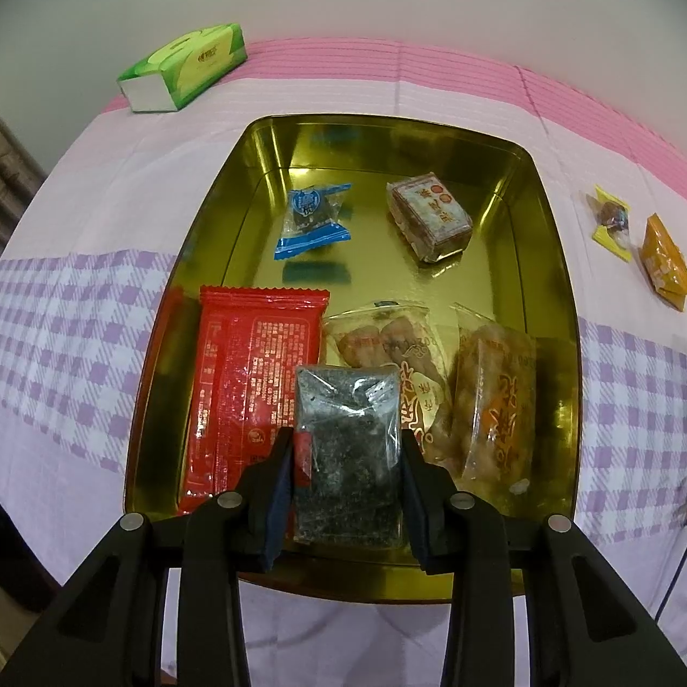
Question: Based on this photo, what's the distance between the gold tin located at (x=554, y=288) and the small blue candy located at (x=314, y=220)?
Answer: around 132 millimeters

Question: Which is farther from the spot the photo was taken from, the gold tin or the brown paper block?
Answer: the brown paper block

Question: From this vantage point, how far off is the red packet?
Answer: around 135 millimeters

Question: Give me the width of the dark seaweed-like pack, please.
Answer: around 33 millimeters

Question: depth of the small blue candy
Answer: around 175 millimeters

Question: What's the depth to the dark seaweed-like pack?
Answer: around 101 millimeters

